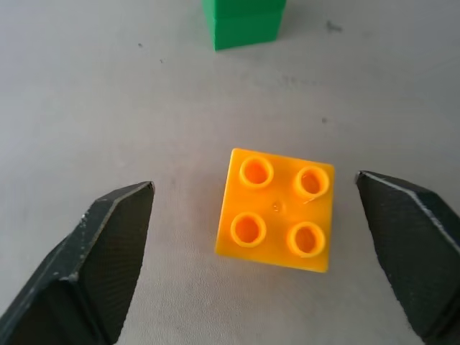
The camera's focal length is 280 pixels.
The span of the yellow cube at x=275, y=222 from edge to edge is 3.6 centimetres.
